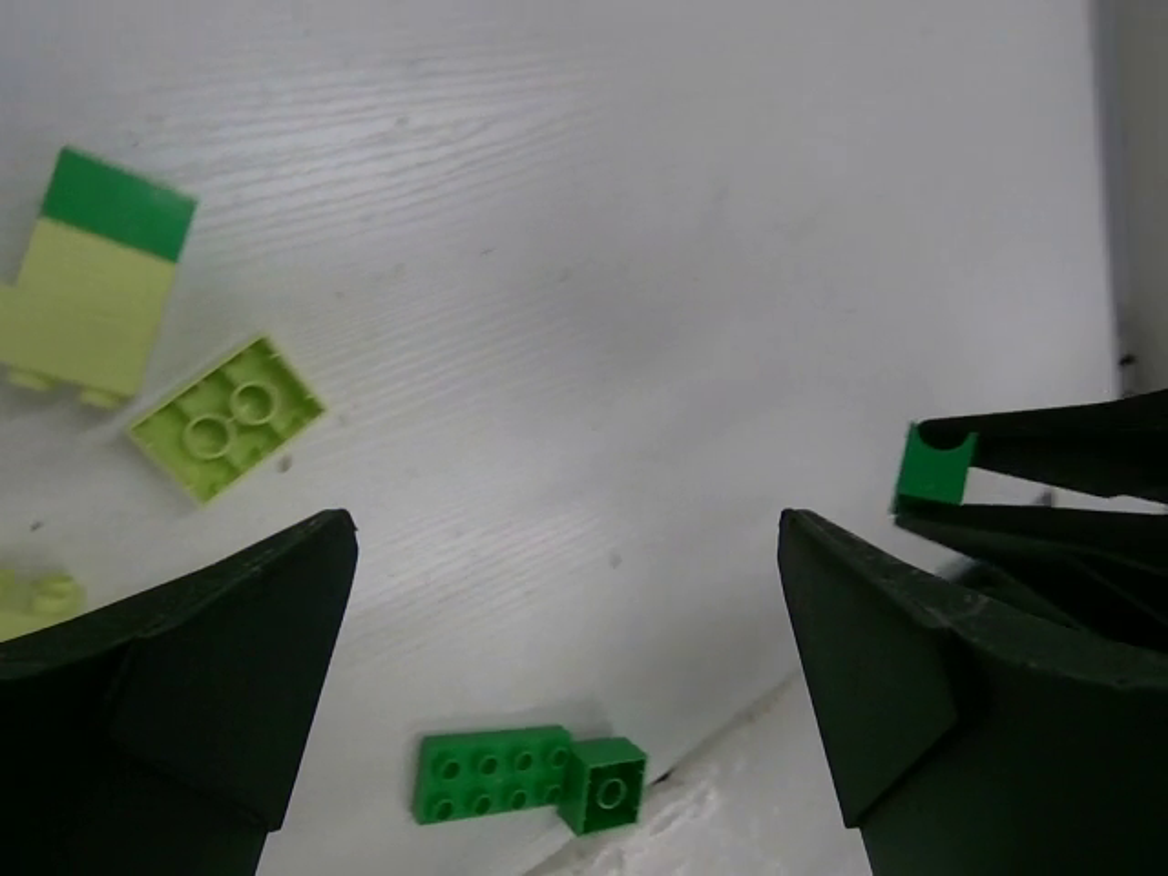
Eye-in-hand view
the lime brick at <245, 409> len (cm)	5
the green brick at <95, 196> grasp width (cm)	2
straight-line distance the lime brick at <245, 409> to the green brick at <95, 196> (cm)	7
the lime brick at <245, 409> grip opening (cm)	3
